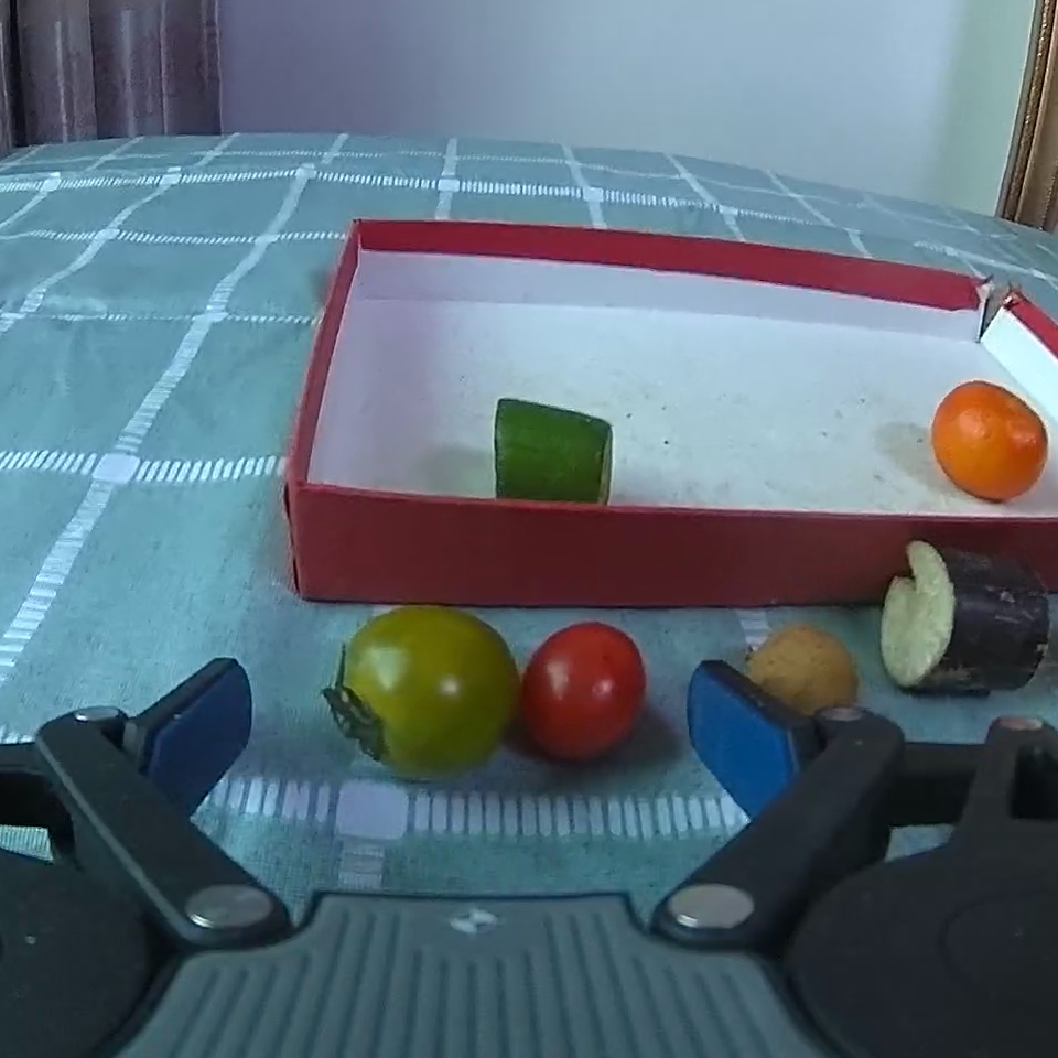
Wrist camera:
Input: With the camera turned upside down around its lens axis, which side of the red tomato at (583, 687) would the orange at (988, 438) be on, right or left?
(A) right
(B) left
Output: B
Input: If x increases rightward in the image, is the image x of the orange at (988, 438) minus the image x of the red tomato at (583, 687) positive or negative?
(A) negative
(B) positive
Output: B
Input: Subtracting the camera distance of the orange at (988, 438) from that of the red tomato at (583, 687), is the result negative or positive?
(A) negative
(B) positive
Output: A
Input: If the camera had to dodge the red tray at (767, 388), which way should it dodge, right or left?
(A) left
(B) right
Output: A
Input: Would a gripper starting at the right edge of the image have less or more risk of hitting the red tray at (767, 388) than one at the left edge?
(A) more
(B) less
Output: A
